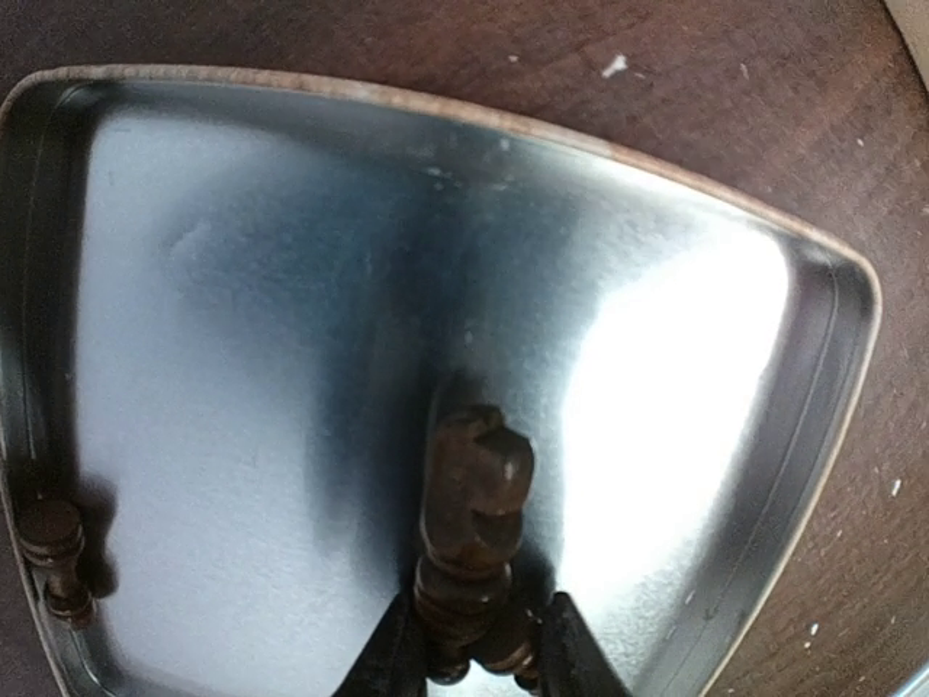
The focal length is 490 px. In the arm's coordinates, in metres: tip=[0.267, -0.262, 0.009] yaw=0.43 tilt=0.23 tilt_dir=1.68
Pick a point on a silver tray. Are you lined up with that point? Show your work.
Silver tray: pixel (256, 260)
Where the gripper would land: (482, 616)
Offset right in the image ≈ -0.038 m
Offset up in the image ≈ 0.073 m
Image right, in the arm's axes = (cos(yaw), sin(yaw)) = (cos(0.43), sin(0.43)) = (0.909, 0.417)
Image up, in the arm's axes = (-sin(yaw), cos(yaw)) = (-0.417, 0.909)
Move = offset right * image right + offset up * image up = -0.038 * (0.909, 0.417) + 0.073 * (-0.417, 0.909) = (-0.065, 0.051) m
Goal = tip + move = (0.267, -0.262) + (-0.065, 0.051) = (0.202, -0.211) m
Length of the move = sqrt((-0.065)^2 + 0.051^2) = 0.083 m
Lined up (within 0.02 m)? 0.083 >= 0.02, so no
